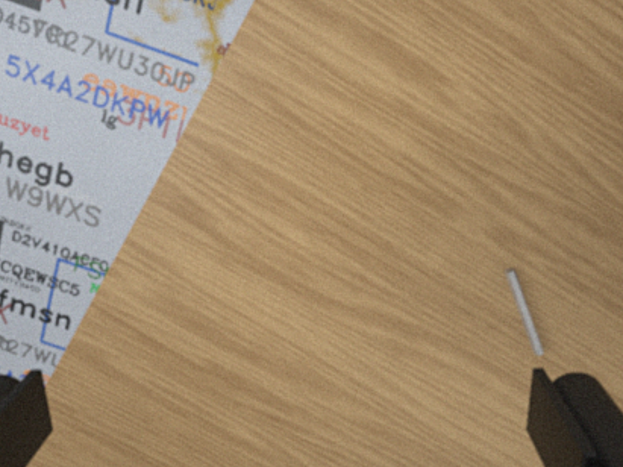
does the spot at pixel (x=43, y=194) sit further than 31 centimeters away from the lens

No.

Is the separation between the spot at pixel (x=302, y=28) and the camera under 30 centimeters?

Yes.

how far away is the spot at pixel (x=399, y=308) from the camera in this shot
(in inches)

8.7 inches.

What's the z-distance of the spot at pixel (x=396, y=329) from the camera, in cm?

22.6 centimeters.

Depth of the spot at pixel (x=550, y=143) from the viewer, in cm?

18.6 centimeters.

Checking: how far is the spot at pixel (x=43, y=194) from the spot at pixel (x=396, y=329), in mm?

169 millimeters.

